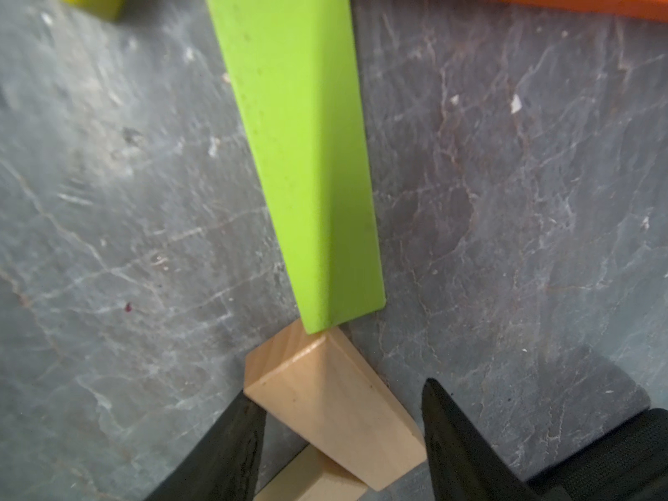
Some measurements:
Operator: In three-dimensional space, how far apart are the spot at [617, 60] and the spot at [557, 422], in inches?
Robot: roughly 7.8 inches
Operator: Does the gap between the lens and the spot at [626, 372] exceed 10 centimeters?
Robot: yes
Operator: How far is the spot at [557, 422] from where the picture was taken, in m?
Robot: roughly 0.183 meters
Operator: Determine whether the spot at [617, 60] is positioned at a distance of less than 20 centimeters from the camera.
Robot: yes
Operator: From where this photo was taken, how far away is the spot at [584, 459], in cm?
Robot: roughly 20.2 centimeters
